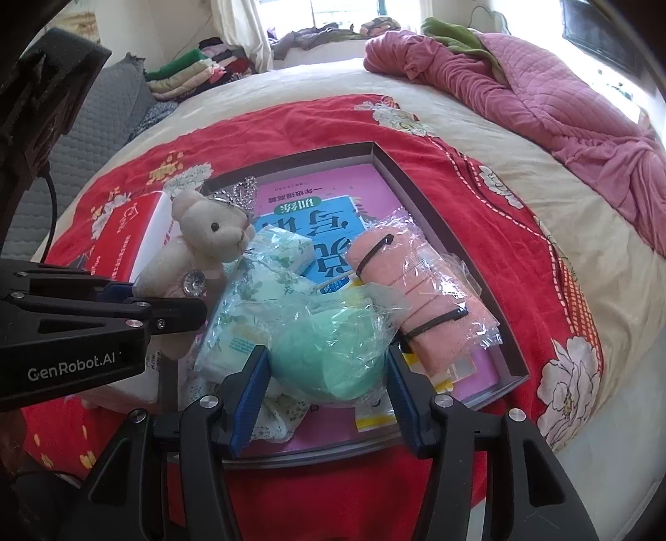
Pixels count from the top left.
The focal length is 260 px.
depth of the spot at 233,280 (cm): 14.6
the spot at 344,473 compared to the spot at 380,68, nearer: spot at 344,473
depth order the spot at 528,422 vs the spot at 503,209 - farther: spot at 503,209
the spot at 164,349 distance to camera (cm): 12.6
